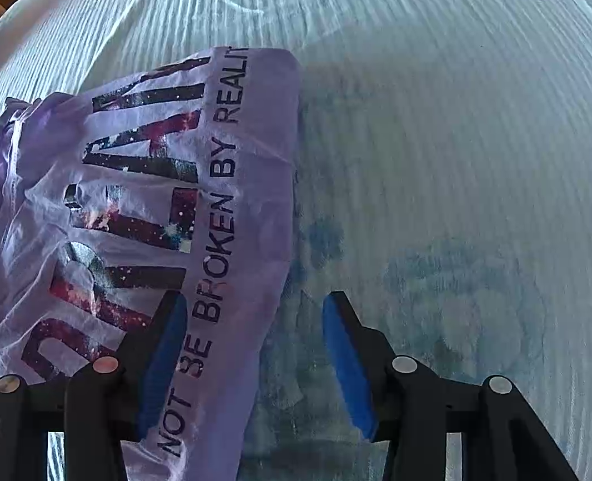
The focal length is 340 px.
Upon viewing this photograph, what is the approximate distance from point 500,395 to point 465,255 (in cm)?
8.4

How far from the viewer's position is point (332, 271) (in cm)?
15.2

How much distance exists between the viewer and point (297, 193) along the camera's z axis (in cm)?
16.5

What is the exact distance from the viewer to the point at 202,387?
0.126m

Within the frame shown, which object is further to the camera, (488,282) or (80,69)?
(80,69)

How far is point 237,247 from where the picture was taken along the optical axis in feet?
0.466

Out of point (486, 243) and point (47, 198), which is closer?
point (486, 243)

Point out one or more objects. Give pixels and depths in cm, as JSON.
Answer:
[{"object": "shirt", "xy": [155, 211], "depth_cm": 14.5}]

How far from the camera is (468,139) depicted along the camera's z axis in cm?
15.4

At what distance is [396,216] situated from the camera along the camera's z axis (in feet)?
0.501

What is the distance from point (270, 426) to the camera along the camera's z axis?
0.457 feet

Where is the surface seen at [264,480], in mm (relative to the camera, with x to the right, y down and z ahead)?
(-11, 114, 132)

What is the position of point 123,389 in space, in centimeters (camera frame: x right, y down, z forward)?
(-3.9, 3.6, 6.8)

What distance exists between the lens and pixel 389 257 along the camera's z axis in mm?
149

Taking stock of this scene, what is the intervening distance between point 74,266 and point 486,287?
0.201 metres

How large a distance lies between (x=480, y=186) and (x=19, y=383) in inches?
7.49

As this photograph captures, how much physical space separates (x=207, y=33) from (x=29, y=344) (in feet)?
0.780

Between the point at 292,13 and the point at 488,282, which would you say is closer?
the point at 488,282
